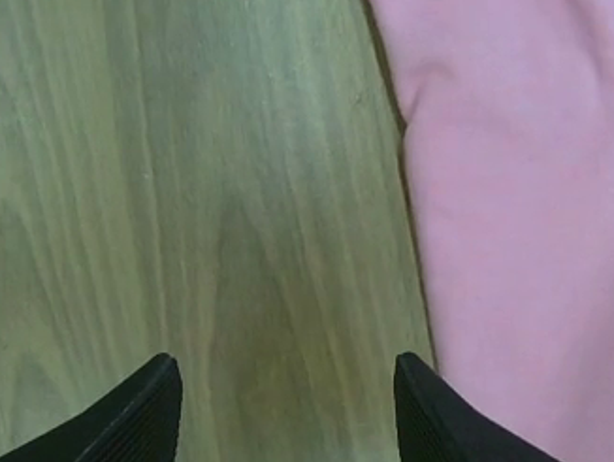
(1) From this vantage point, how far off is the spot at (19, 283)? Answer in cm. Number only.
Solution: 21.9
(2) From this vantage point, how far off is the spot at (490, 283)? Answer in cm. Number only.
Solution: 22.5
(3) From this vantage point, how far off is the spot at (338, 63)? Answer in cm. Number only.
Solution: 22.9
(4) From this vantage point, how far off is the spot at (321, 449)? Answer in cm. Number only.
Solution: 22.4
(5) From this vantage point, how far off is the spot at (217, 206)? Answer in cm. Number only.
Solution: 22.5
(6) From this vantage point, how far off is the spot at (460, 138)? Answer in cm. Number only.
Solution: 22.5
